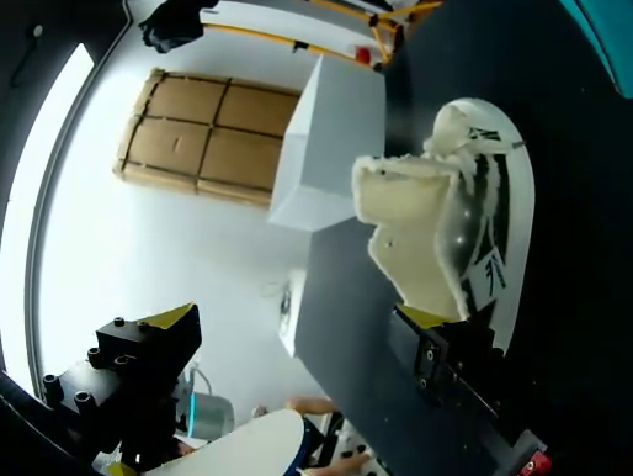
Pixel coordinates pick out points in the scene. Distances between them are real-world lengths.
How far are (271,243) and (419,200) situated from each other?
142.4 centimetres

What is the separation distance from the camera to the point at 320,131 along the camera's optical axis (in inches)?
15.63

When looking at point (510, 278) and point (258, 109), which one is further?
point (258, 109)

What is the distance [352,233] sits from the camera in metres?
0.51

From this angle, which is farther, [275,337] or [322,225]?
[275,337]

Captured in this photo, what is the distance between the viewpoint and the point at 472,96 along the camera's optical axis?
0.757 feet

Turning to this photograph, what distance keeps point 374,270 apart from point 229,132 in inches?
54.00

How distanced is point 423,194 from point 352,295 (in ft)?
0.95

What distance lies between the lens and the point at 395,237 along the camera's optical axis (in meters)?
0.21

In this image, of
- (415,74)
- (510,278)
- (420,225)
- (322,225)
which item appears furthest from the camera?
(322,225)

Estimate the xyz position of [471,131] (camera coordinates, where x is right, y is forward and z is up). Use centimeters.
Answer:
(12.1, 16.2, 7.8)

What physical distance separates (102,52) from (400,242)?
2.58m

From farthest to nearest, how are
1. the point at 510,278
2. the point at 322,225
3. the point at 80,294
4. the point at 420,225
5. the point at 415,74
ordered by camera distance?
1. the point at 80,294
2. the point at 322,225
3. the point at 415,74
4. the point at 420,225
5. the point at 510,278

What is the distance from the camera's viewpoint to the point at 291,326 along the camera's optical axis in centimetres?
131.3

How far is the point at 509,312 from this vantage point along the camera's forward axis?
14.8cm

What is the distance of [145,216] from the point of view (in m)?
1.36

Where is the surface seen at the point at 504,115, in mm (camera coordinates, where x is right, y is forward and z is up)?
(172, 168, 103)

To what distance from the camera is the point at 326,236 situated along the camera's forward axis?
65.7 centimetres

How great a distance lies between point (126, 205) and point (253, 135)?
942 mm

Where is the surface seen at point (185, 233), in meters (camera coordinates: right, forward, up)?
(-0.791, 1.433, 0.016)

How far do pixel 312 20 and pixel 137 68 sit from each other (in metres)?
1.47

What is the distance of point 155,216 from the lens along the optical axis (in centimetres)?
138.3

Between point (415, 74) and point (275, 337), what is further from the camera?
point (275, 337)
